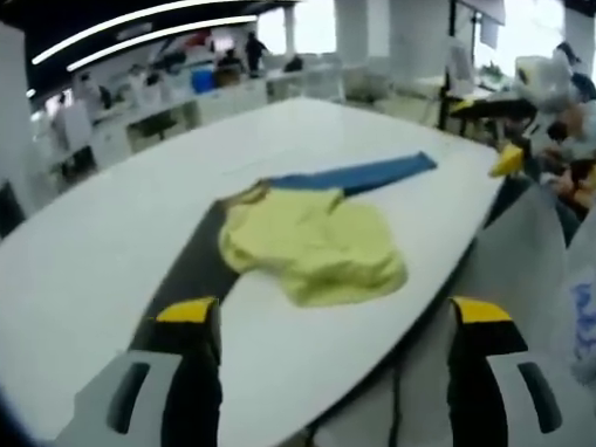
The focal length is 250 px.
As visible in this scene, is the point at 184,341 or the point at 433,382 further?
the point at 433,382

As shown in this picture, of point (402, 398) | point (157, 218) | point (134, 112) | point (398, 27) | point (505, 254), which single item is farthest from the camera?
point (398, 27)

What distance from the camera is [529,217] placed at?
269 millimetres

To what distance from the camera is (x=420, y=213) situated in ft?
1.50

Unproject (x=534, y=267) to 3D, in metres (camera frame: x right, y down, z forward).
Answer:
(0.405, 0.093, 0.284)

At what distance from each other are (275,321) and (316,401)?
125mm

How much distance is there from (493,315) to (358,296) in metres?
0.27

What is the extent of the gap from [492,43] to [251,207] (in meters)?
1.90

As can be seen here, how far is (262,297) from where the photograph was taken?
355 mm

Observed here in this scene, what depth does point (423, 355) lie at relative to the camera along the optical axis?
0.25 m

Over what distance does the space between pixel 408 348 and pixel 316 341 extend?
4.59 inches

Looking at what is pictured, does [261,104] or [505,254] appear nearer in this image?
[505,254]

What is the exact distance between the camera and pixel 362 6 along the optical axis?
9.498 ft

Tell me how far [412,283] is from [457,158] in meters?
0.51

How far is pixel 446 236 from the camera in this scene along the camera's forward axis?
1.306 ft

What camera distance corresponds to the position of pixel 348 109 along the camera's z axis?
1.07 meters

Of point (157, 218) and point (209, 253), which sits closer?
point (209, 253)

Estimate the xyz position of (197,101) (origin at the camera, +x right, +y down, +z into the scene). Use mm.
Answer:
(-1024, -1149, 2086)

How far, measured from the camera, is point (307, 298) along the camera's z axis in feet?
1.12

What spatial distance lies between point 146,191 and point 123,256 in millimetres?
276

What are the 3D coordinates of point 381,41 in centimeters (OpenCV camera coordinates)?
(138.2, -320.9, 336.5)

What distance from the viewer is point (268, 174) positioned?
63.8 centimetres

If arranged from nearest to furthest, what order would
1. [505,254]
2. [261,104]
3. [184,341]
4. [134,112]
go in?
1. [184,341]
2. [505,254]
3. [134,112]
4. [261,104]
